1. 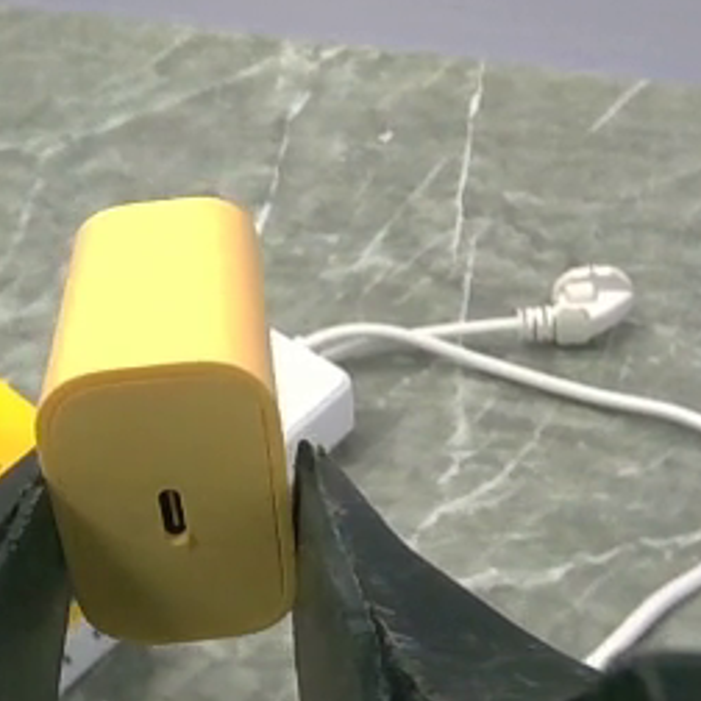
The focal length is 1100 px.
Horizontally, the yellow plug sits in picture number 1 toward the left.
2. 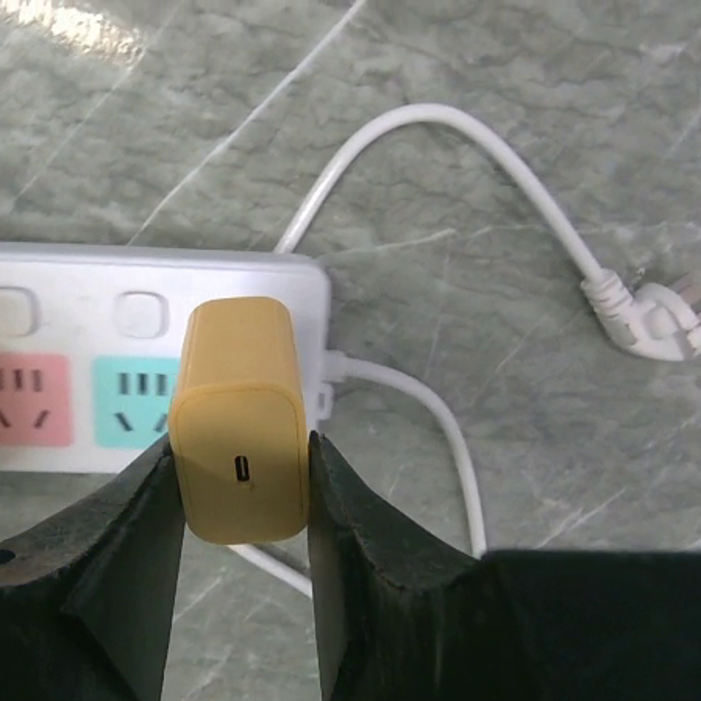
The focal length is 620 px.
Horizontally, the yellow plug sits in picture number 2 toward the left.
